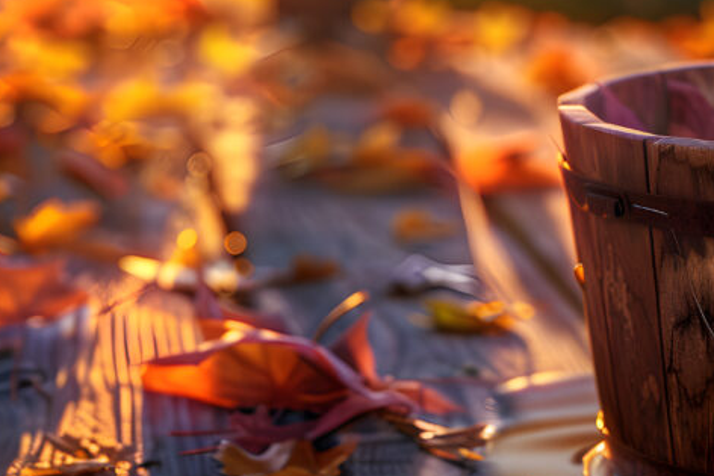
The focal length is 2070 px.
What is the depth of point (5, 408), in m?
1.108
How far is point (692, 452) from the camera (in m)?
0.964
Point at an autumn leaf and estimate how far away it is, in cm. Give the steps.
Position in the image: (292, 377)
Endpoints: (147, 364), (453, 404)
Apparent size = sqrt((453 - 147)**2 + (404 - 364)**2) = 309 px
Actual size ~ 16.2 cm
Distance from the camera = focal length * actual size / apparent size = 2070 * 16.2 / 309 = 108.5 cm
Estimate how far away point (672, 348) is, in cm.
94.4
